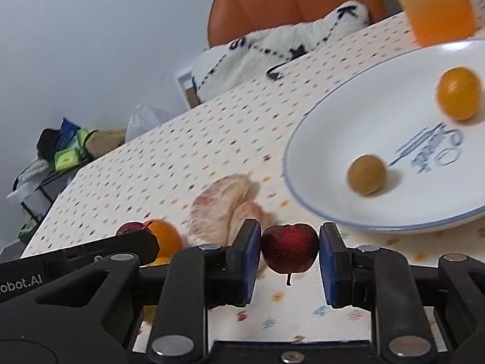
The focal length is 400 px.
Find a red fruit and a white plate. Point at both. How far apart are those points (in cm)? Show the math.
Red fruit: pixel (288, 247), depth ~ 12.4 cm
White plate: pixel (450, 172), depth ~ 25.2 cm
Gap across the image ~ 10.6 cm
Depth gap = 25.2 - 12.4 = 12.8 cm
Distance = sqrt(gap across the image**2 + depth gap**2) = sqrt(10.6**2 + 12.8**2) = 16.6 cm
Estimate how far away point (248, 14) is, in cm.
103.8
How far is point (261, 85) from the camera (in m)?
0.573
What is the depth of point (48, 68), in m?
1.785
